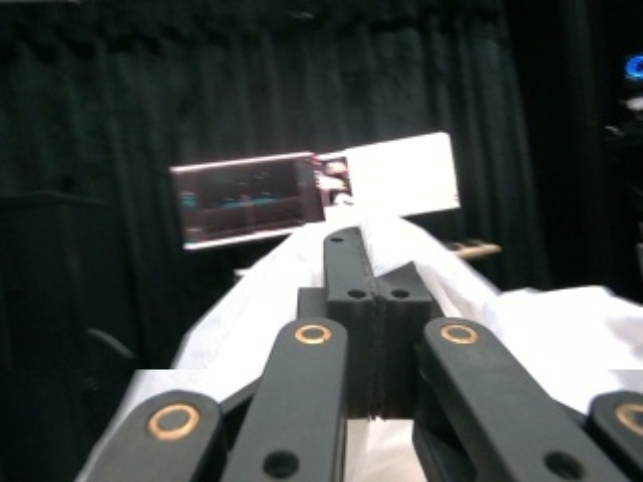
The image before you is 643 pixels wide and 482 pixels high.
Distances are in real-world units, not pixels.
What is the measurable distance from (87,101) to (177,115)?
392 mm

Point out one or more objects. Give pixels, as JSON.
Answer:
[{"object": "bag", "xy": [553, 332]}]

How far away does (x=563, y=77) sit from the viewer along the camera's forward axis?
1.40 metres

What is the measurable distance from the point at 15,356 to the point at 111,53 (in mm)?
1377

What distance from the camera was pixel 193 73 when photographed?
202.6 centimetres

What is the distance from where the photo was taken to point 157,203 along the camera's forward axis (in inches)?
78.33

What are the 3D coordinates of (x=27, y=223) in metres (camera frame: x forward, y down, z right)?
(1.267, -0.050, -0.868)

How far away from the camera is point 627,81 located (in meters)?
1.30

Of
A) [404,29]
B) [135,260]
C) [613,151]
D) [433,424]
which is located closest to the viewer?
[433,424]

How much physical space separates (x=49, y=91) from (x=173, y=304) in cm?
109.1

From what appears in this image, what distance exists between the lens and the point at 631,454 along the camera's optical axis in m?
0.05

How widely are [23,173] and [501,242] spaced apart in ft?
7.78

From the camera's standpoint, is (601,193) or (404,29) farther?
(404,29)

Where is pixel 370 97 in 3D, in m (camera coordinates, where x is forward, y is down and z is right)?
(2.221, -0.730, 0.250)

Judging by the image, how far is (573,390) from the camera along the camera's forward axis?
6.6 centimetres

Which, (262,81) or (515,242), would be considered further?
(515,242)

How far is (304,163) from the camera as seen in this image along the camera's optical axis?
6.288 ft

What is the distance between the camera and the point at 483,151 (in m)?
2.38
